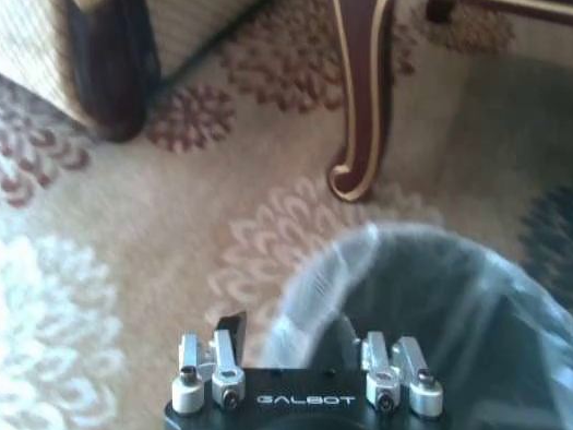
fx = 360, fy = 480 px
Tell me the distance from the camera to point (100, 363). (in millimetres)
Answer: 520
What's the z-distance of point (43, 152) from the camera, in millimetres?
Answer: 798
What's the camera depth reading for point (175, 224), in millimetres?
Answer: 676
